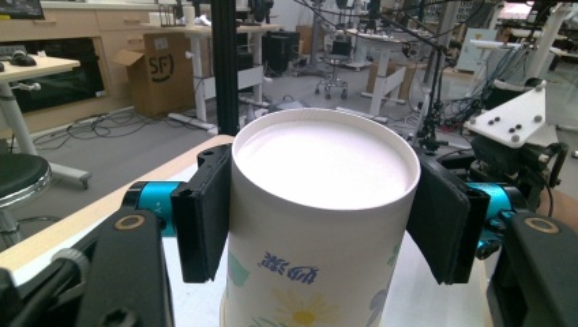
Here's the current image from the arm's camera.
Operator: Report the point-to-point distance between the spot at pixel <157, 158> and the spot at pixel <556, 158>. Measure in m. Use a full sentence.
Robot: From the spot at pixel <157, 158> to the spot at pixel <556, 158> it is 1.88 metres.
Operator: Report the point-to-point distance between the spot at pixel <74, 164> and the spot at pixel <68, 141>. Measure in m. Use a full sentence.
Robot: From the spot at pixel <74, 164> to the spot at pixel <68, 141> it is 0.37 metres.
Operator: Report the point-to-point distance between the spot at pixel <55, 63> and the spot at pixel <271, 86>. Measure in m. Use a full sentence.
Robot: From the spot at pixel <55, 63> to the spot at pixel <271, 86> it is 2.51 metres.
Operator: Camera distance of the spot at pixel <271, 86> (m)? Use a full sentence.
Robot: The z-distance from the camera to the spot at pixel <271, 86> is 3.57 metres.
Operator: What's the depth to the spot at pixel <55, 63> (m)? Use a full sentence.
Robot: From the lens, the spot at pixel <55, 63> is about 1.24 metres away.
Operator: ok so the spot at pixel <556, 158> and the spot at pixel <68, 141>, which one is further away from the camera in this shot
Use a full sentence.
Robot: Between the spot at pixel <556, 158> and the spot at pixel <68, 141>, the object deeper in the scene is the spot at pixel <68, 141>.
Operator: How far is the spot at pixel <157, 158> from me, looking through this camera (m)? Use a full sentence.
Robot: Measured from the camera, the spot at pixel <157, 158> is 1.82 metres away.
